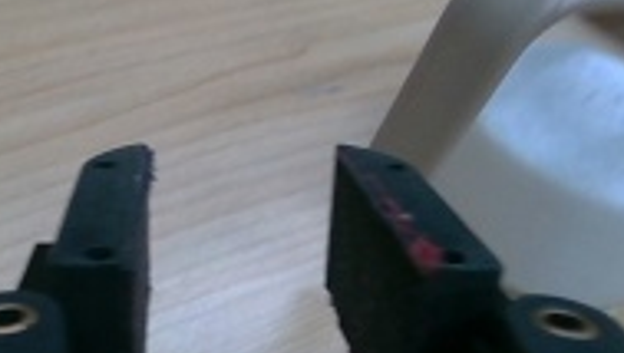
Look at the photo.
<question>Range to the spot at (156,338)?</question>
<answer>about 164 mm</answer>
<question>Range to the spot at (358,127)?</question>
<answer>about 237 mm</answer>
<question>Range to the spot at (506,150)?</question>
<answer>about 184 mm</answer>
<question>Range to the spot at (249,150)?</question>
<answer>about 215 mm</answer>
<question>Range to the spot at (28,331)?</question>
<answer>about 65 mm</answer>
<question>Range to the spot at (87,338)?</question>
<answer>about 73 mm</answer>
